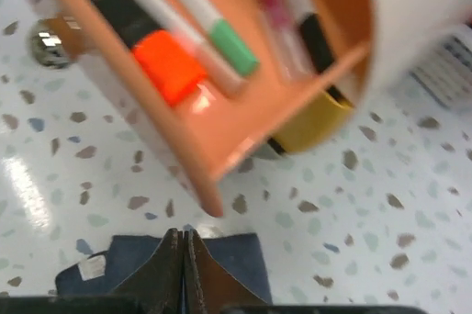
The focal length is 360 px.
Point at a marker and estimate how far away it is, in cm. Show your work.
Pixel: (222, 36)
Endpoints: (199, 24), (217, 9)
Size in the image = √((217 − 199)² + (24 − 9)²) = 23 px
Physical size ≈ 1.2 cm
Distance = focal length × physical size / size in the image = 360 × 1.2 / 23 = 18.8 cm
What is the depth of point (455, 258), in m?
0.360
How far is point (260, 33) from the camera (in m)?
0.197
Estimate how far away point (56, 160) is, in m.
0.358
